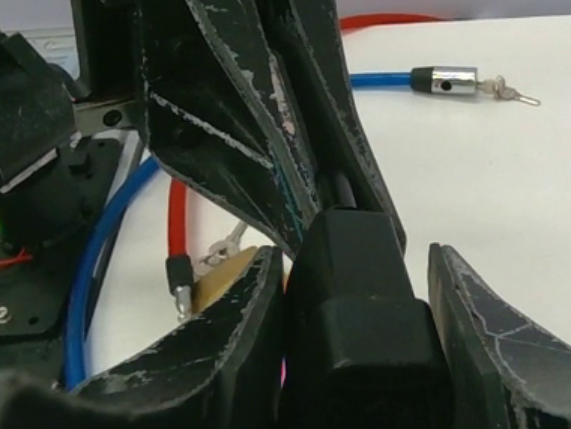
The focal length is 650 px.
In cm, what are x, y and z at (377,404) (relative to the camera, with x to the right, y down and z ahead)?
(1.5, 3.0, 10.2)

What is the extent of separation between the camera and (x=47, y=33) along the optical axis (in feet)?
2.444

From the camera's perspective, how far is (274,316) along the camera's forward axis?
113 millimetres

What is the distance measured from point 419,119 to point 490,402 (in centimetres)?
50.7

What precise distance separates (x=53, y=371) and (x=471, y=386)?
1.271 feet

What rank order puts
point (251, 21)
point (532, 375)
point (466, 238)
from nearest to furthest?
point (532, 375) → point (251, 21) → point (466, 238)

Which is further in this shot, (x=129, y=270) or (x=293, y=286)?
(x=129, y=270)

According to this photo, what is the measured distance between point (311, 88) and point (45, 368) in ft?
1.078

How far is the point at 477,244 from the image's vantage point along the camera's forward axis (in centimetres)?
45.4

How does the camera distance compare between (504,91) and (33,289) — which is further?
(504,91)

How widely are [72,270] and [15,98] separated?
0.415 ft

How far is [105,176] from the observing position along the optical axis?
54.6 cm

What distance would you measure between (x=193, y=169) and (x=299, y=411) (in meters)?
0.112

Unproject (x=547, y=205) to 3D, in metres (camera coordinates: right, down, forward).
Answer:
(0.199, -0.007, 0.471)

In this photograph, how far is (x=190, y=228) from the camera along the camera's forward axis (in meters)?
0.503

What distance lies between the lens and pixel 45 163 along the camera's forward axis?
457 mm

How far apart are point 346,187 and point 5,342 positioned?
0.350 m

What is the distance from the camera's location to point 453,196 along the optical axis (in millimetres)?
491

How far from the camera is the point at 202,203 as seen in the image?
0.520 metres

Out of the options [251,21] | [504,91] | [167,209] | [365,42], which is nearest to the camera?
[251,21]

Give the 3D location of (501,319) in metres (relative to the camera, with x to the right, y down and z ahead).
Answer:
(0.033, 0.016, 0.096)

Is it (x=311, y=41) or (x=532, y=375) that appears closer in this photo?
(x=532, y=375)

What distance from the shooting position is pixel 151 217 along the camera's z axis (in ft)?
1.695
